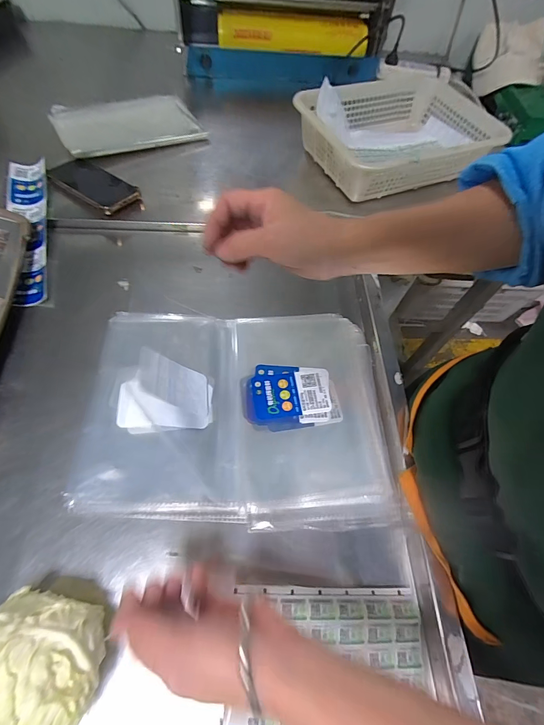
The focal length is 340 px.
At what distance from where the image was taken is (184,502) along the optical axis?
0.381 m

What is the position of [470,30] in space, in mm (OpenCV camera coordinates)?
(596, -995, 1026)

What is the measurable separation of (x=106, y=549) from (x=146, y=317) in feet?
0.955

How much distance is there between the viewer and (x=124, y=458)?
15.69 inches

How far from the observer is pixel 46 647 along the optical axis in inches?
10.52

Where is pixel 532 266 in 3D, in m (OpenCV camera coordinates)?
(0.220, -0.081, 0.288)

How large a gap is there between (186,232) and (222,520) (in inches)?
18.61

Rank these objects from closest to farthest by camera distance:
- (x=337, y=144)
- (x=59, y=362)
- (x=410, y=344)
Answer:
1. (x=59, y=362)
2. (x=337, y=144)
3. (x=410, y=344)

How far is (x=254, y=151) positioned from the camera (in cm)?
70.7

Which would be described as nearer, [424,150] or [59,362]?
[59,362]

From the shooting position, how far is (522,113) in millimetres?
902

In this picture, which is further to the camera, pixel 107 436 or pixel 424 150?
pixel 424 150

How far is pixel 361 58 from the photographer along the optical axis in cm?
86.8

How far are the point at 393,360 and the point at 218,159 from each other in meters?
0.846

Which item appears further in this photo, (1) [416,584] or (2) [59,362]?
(2) [59,362]

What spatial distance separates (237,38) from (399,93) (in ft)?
1.409

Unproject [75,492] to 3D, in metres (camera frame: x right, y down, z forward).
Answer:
(-0.216, 0.143, 0.376)

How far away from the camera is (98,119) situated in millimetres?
732

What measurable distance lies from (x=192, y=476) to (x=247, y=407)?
10.3 cm

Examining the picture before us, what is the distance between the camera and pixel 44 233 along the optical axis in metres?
0.552

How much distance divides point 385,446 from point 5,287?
549mm

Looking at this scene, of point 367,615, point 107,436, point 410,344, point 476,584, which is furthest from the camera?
point 410,344

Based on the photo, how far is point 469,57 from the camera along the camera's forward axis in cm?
107.3
